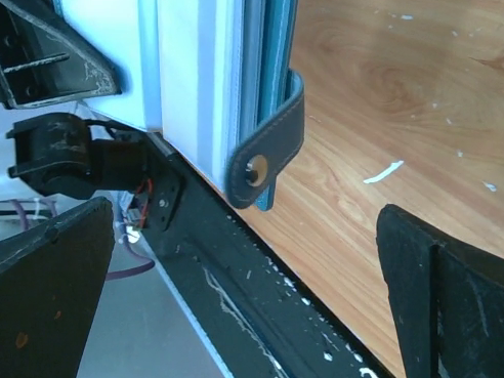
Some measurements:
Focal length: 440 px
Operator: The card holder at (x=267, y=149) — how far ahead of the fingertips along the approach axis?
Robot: Roughly 0.6 centimetres ahead of the tips.
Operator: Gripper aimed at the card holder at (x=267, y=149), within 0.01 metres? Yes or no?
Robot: no
